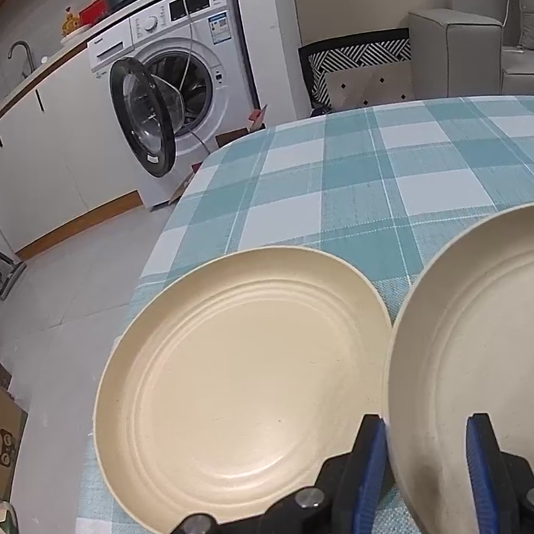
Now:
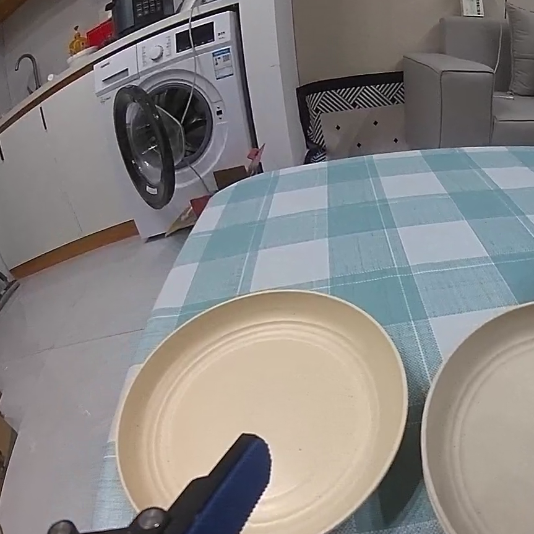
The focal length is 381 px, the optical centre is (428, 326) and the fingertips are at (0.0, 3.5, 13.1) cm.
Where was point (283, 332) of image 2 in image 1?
[269, 292]
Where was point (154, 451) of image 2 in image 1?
[133, 426]
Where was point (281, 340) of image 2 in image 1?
[267, 300]
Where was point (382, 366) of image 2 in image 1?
[371, 323]
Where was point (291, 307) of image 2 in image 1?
[277, 265]
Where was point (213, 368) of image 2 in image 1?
[195, 334]
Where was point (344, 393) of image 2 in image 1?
[331, 356]
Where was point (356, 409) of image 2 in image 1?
[342, 373]
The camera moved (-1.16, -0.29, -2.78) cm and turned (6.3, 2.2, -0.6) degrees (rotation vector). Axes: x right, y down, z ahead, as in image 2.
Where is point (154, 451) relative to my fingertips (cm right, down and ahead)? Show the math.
Match in image 1: (133, 426)
Lens distortion: too large to triangulate
Depth by eye ~ 19.2 cm
Right of the camera ~ -18.0 cm
Down from the camera ~ 8.2 cm
Offset = (right, down, depth) - fingertips = (-18.0, 8.2, 19.2) - (0.0, 3.5, 13.1) = (-18.0, 4.7, 6.1) cm
Is that point where the fingertips would close? no
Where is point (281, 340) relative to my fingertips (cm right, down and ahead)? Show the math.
Match in image 1: (267, 300)
Lens distortion: too large to triangulate
Depth by eye ~ 26.6 cm
Right of the camera ~ -10.8 cm
Down from the camera ~ 1.0 cm
Offset = (right, down, depth) - fingertips = (-10.8, 1.0, 26.6) - (0.0, 3.5, 13.1) = (-10.8, -2.5, 13.5) cm
Is that point where the fingertips would close? no
